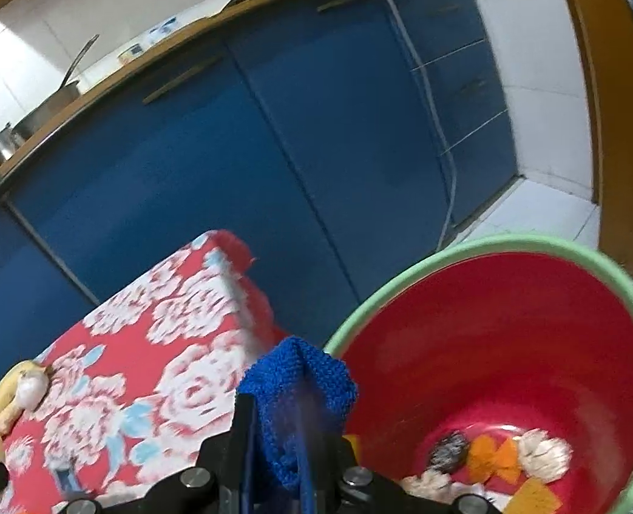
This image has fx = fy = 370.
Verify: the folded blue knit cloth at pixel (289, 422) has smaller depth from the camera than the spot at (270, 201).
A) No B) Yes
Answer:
B
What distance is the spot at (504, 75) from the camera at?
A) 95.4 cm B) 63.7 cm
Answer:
A
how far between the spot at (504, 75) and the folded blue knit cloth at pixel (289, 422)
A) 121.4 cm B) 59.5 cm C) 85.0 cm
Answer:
A
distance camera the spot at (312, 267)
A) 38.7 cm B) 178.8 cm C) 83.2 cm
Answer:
C
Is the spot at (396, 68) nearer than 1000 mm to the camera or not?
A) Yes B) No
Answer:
A
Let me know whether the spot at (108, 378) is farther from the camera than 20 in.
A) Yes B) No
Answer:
B
